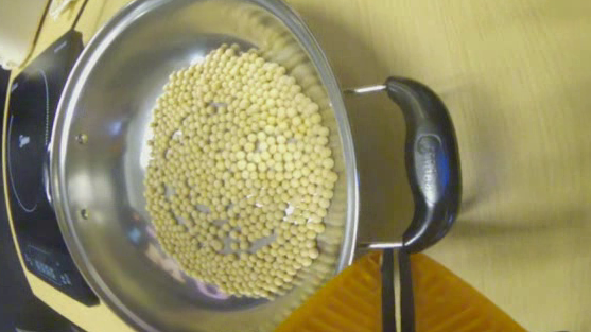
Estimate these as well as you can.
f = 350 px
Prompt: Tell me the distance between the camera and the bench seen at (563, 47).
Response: 0.144 meters

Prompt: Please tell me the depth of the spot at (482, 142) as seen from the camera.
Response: 0.170 meters

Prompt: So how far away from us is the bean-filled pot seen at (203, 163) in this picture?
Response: 0.251 meters

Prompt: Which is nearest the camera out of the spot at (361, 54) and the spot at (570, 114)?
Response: The spot at (570, 114)

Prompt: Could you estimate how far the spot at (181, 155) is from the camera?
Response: 0.260 meters

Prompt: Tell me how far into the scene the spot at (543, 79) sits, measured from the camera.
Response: 0.152 meters

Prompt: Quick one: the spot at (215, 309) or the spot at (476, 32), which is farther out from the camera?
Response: The spot at (215, 309)

